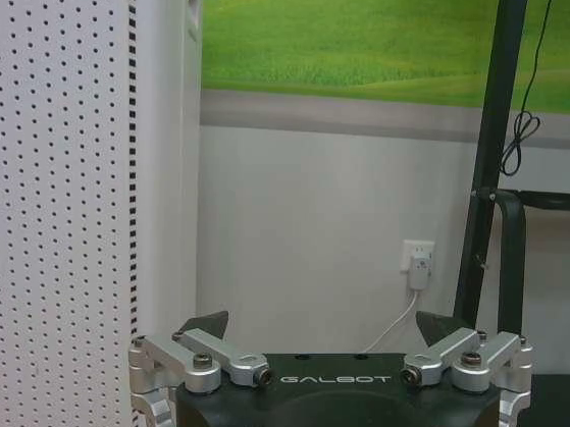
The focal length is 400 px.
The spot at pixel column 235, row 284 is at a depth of 41.3 inches.
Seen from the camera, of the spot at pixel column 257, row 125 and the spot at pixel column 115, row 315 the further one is the spot at pixel column 257, row 125.
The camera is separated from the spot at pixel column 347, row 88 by 38.2 inches.
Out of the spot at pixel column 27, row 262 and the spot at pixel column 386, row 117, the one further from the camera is the spot at pixel column 386, row 117.
